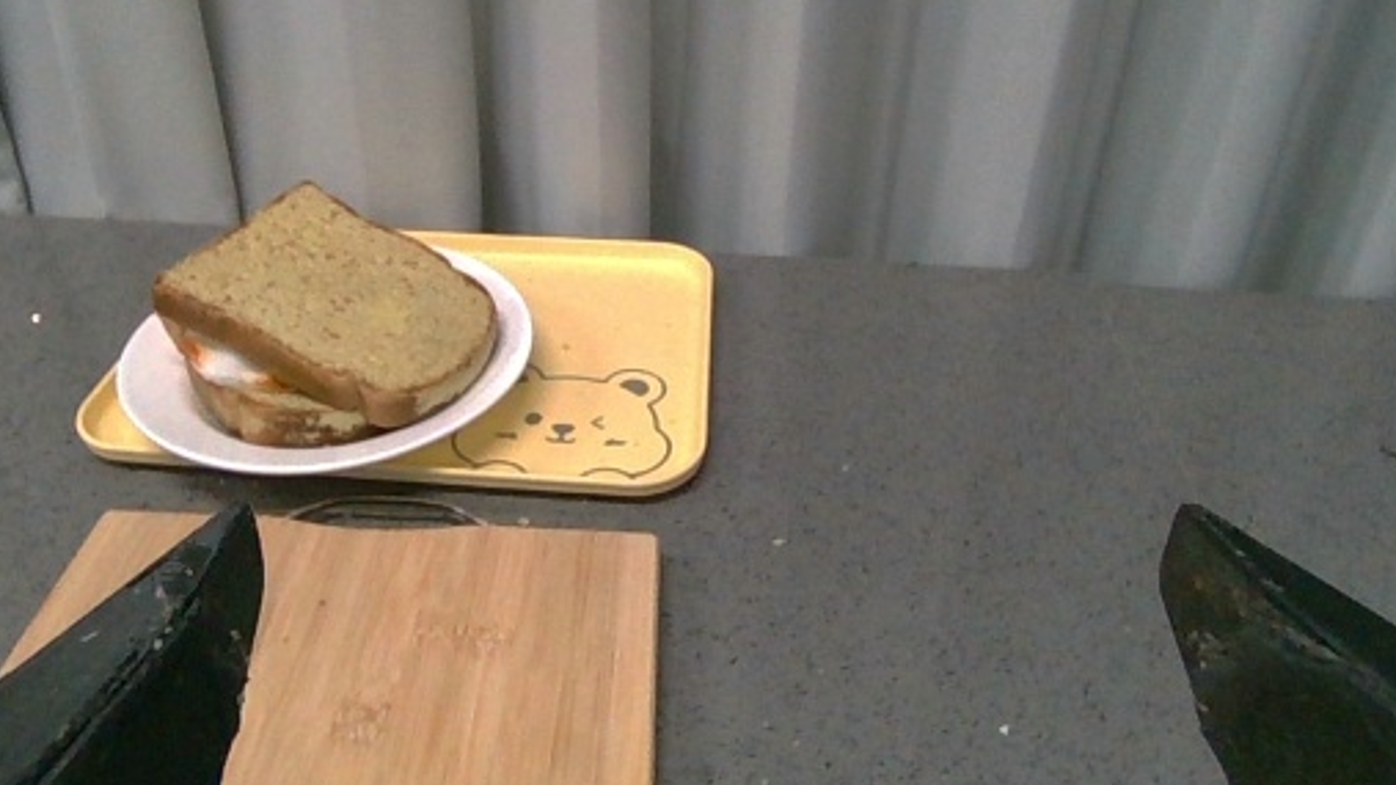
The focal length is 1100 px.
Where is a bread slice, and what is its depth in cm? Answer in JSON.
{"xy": [326, 298], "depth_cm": 52.0}
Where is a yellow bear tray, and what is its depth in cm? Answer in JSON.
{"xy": [607, 409], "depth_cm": 56.1}
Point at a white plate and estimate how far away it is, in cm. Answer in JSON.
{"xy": [161, 403], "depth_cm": 52.6}
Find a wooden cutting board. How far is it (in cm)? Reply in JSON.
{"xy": [441, 767], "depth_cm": 36.8}
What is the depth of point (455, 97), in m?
0.680
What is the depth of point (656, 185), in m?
0.732
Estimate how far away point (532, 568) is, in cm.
43.0
